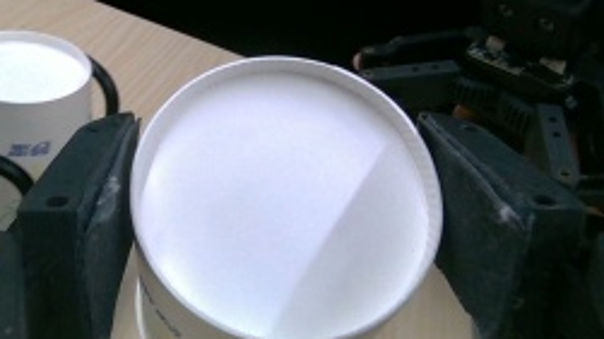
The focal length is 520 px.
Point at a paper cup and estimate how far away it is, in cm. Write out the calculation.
Position in the image: (287, 198)
Endpoints: (136, 234), (440, 226)
Apparent size = sqrt((440 - 136)^2 + (234 - 226)^2) = 304 px
Physical size: about 4.7 cm
Depth = focal length * physical size / apparent size = 520 * 4.7 / 304 = 8.0 cm
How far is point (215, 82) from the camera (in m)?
0.093
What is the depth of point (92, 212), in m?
0.075
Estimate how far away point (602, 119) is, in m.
0.210
